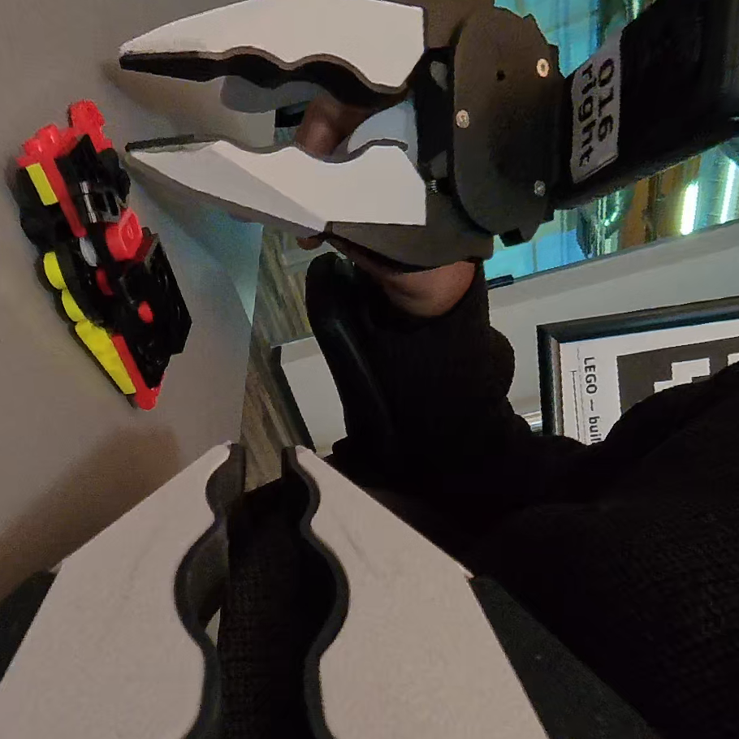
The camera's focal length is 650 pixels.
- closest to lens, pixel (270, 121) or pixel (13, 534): Pixel (13, 534)
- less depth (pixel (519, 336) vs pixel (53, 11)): Pixel (53, 11)
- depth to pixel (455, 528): 341 millimeters
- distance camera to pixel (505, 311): 3175 millimeters
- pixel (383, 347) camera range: 354 millimeters
